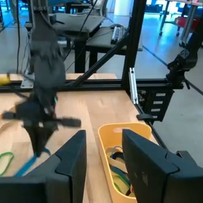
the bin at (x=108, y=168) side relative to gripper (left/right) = right
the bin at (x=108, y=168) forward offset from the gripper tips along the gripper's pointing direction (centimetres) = 20.0
